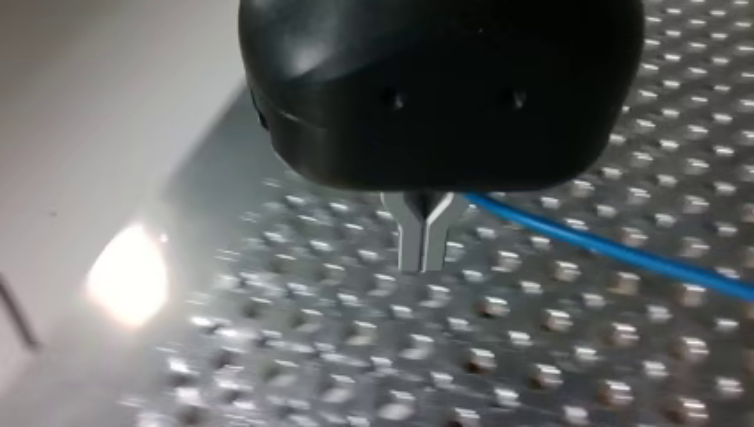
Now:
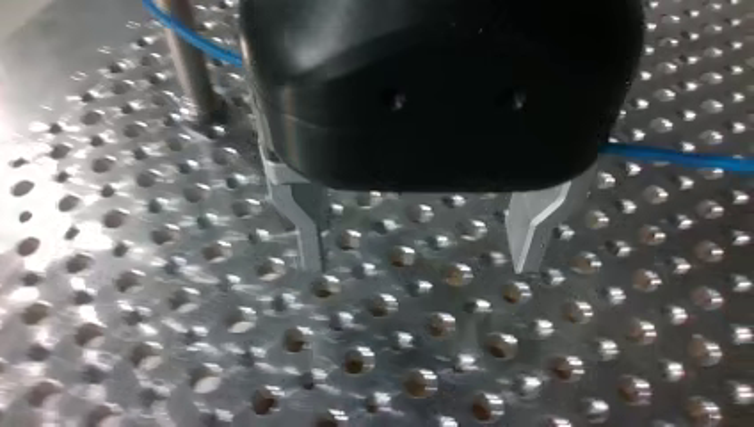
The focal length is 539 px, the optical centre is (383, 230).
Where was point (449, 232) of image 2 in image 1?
[727, 261]
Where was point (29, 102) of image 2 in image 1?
[255, 180]
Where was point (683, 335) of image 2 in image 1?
out of view
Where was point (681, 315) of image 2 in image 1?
out of view
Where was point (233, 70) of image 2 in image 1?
hidden
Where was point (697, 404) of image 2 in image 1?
out of view
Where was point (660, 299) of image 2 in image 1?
out of view
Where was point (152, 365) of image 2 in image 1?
out of view
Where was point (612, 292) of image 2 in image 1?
out of view
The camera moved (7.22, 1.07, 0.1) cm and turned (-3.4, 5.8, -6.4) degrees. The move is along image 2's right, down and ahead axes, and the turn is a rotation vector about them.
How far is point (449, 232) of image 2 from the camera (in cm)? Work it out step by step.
Match in image 1: (727, 261)
Lens distortion: small
Corrected for the turn = (727, 261) rotated by (3.4, -5.8, 6.4) degrees = (650, 261)
Parallax in x = 650 - 449 = 201 px
Pixels from centre = 650 - 383 = 267 px
Depth = (focal length × move right - pixels from centre × move ahead) / parallax = (539 × 7.22 - 267 × 0.1) / 201 = (3891.58 - 26.7) / 201 = 3864.88 / 201 = 19.2 cm
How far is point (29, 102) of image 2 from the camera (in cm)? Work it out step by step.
Match in image 1: (255, 180)
Lens distortion: small
Corrected for the turn = (255, 180) rotated by (3.4, -5.8, 6.4) degrees = (203, 128)
Parallax in x = 203 - 29 = 174 px
Pixels from centre = 203 - 383 = -180 px
Depth = (focal length × move right - pixels from centre × move ahead) / parallax = (539 × 7.22 - (-180) × 0.1) / 174 = (3891.58 - (-18)) / 174 = 3909.58 / 174 = 22.5 cm
